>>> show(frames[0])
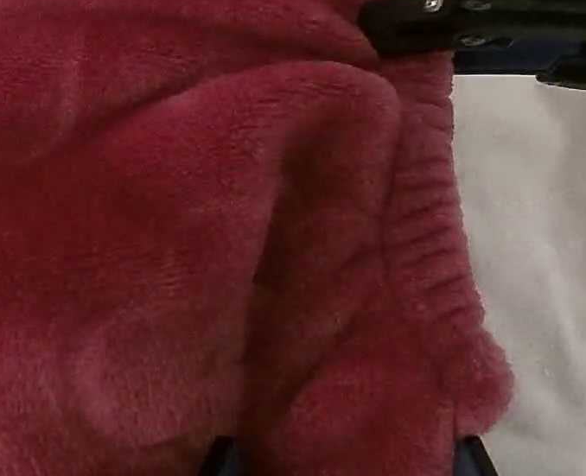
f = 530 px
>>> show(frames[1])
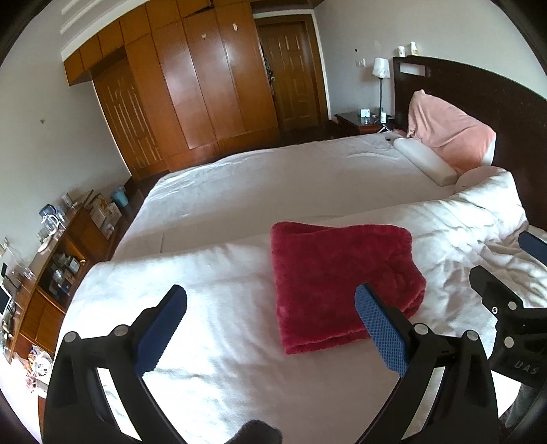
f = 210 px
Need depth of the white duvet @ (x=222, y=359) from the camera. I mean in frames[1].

384 mm

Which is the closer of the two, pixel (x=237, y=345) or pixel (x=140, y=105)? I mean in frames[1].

pixel (x=237, y=345)

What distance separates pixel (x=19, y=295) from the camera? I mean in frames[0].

112 mm

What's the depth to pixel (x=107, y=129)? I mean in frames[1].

2516 mm

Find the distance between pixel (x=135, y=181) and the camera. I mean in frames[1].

3223 mm

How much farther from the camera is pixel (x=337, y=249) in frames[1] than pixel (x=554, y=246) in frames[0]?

181 mm

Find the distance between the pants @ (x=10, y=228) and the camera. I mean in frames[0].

115 mm

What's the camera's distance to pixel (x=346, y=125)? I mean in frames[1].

1702 mm

